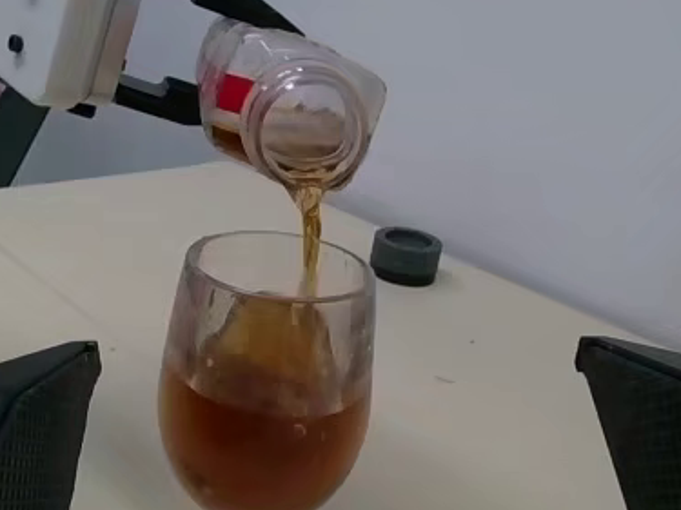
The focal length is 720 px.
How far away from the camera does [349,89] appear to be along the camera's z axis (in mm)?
218

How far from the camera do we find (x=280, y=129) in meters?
0.216

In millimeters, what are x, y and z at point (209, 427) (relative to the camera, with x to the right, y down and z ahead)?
(-36, 48, 192)

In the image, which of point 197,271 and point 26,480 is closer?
point 26,480

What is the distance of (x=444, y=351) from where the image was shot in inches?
21.26

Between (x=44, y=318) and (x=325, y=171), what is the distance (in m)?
0.324

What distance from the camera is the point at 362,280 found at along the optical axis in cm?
21.4

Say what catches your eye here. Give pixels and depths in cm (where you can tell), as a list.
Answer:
- small dark cap (407, 251): 62.9 cm
- bottle (289, 95): 21.3 cm
- wine glass (262, 407)

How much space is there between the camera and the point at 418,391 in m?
0.476

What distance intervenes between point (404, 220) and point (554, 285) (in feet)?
0.552

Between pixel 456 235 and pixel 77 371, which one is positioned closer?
pixel 77 371

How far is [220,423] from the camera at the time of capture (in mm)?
191

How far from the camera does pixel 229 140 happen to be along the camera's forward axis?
0.233 m

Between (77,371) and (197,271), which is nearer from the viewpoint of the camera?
(77,371)

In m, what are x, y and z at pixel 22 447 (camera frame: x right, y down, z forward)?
(-0.033, 0.020, 0.070)

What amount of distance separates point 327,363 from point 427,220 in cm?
55.9

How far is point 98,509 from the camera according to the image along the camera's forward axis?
0.320m

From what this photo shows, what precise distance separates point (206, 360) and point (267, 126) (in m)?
0.073
